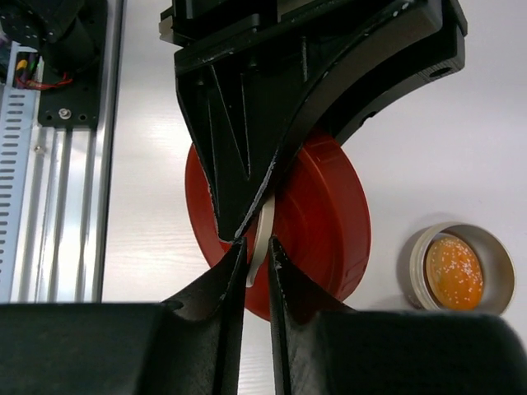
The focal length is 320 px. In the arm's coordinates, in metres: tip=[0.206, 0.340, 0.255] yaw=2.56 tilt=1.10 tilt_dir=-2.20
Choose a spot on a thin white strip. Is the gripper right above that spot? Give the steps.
Thin white strip: pixel (262, 234)
Spot straight below the gripper: (255, 244)
Error right in the picture ≈ 0.002 m
Error up in the picture ≈ 0.002 m
Picture right, in the arm's axes = (cos(yaw), sin(yaw)) = (cos(2.56), sin(2.56)) = (-0.836, 0.549)
Picture up, in the arm's axes = (-sin(yaw), cos(yaw)) = (-0.549, -0.836)
Move = error right * picture right + error up * picture up = 0.002 * (-0.836, 0.549) + 0.002 * (-0.549, -0.836) = (-0.003, -0.001) m
Target = tip + move = (0.206, 0.340) + (-0.003, -0.001) = (0.203, 0.339) m
Length of the move = sqrt((-0.003)^2 + (-0.001)^2) = 0.003 m
Lined up (within 0.02 m)? 0.003 < 0.02, so yes
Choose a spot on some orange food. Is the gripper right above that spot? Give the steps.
Orange food: pixel (454, 272)
Spot straight below the gripper: (255, 244)
Error right in the picture ≈ 0.234 m
Error up in the picture ≈ -0.011 m
Picture right, in the arm's axes = (cos(yaw), sin(yaw)) = (cos(2.56), sin(2.56)) = (-0.836, 0.549)
Picture up, in the arm's axes = (-sin(yaw), cos(yaw)) = (-0.549, -0.836)
Move = error right * picture right + error up * picture up = 0.234 * (-0.836, 0.549) + (-0.011) * (-0.549, -0.836) = (-0.190, 0.138) m
Target = tip + move = (0.206, 0.340) + (-0.190, 0.138) = (0.016, 0.478) m
Length of the move = sqrt((-0.190)^2 + 0.138^2) = 0.235 m
Lined up (within 0.02 m)? 0.235 >= 0.02, so no
